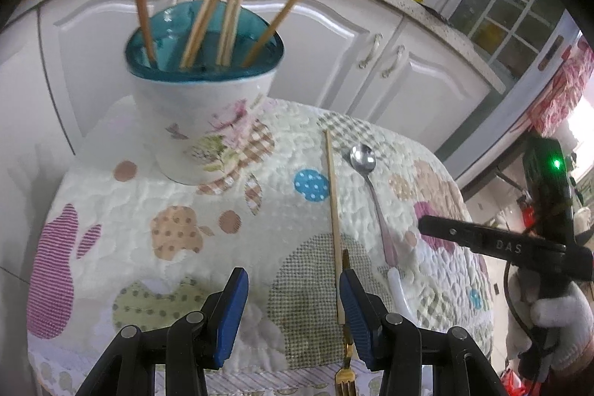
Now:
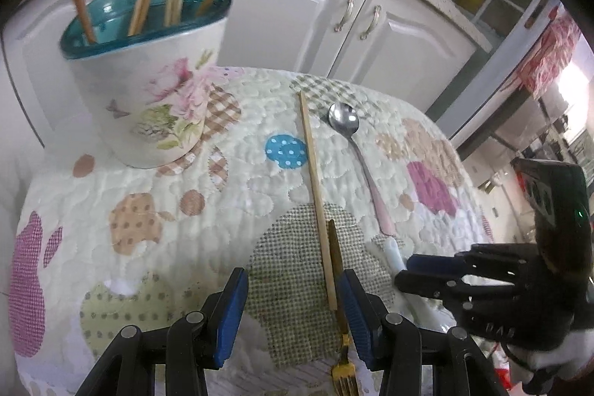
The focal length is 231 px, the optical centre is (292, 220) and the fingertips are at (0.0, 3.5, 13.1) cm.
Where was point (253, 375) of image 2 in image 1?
[270, 373]
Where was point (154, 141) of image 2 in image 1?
[202, 163]
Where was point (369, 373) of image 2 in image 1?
[367, 380]
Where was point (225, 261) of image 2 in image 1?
[255, 275]
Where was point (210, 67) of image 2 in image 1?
[259, 107]
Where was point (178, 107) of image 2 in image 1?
[229, 138]
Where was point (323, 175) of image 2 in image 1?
[341, 209]
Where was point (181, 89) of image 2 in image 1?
[235, 124]
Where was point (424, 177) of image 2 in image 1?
[428, 216]
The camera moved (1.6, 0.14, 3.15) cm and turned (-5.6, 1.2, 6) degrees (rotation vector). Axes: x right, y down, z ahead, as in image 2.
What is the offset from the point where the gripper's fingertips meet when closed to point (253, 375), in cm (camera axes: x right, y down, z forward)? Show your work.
Match in image 1: (270, 373)
Lens distortion: noticeable, but triangulation still works here
Corrected for the turn = (270, 373) rotated by (5.6, -1.2, -6) degrees = (281, 344)
Disparity in y = 344 - 375 = -31 px
Pixels from centre = 344 - 220 = 124 px
Depth = (focal length * move down - pixels from centre * move ahead) / disparity = (231 * 0.14 - 124 * 3.15) / (-31) = (32.34 - 390.6) / (-31) = -358.26 / (-31) = 11.6 cm
Right of the camera ~ -2.4 cm
Down from the camera ~ 9.4 cm
From the fingertips = (right, down, depth) - fingertips = (-2.4, 9.4, 11.6) - (0.0, 3.5, 13.1) = (-2.4, 5.9, -1.5) cm
Between the fingers? no
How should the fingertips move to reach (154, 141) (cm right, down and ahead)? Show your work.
Match in image 1: (202, 163)
Lens distortion: too large to triangulate
Estimated depth ~ 13.6 cm
Right of the camera ~ -9.8 cm
Down from the camera ~ -5.6 cm
From the fingertips = (right, down, depth) - fingertips = (-9.8, -5.6, 13.6) - (0.0, 3.5, 13.1) = (-9.8, -9.1, 0.5) cm
Between the fingers? no
